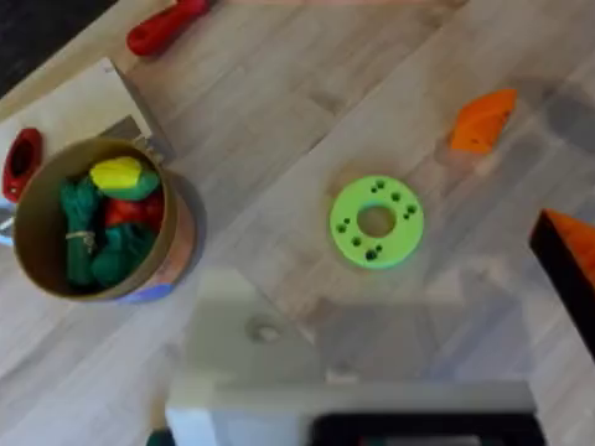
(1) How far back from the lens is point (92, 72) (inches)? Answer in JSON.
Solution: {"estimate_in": 19.8}
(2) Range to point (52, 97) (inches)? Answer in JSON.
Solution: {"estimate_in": 19.7}
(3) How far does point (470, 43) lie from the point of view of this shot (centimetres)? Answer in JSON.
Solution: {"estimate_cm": 50.5}
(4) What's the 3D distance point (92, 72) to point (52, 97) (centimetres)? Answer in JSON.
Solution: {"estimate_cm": 4.9}
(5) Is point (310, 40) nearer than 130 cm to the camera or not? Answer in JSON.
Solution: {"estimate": true}
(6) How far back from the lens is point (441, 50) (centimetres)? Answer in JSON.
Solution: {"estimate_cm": 50.8}
